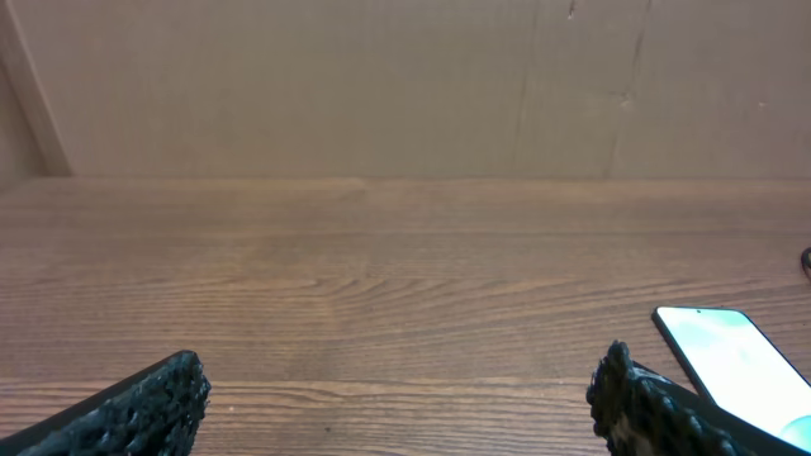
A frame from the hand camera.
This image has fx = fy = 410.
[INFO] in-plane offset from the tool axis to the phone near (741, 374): Right by 24.4 cm / down by 15.3 cm.
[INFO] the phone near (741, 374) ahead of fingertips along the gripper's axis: 14.9 cm.
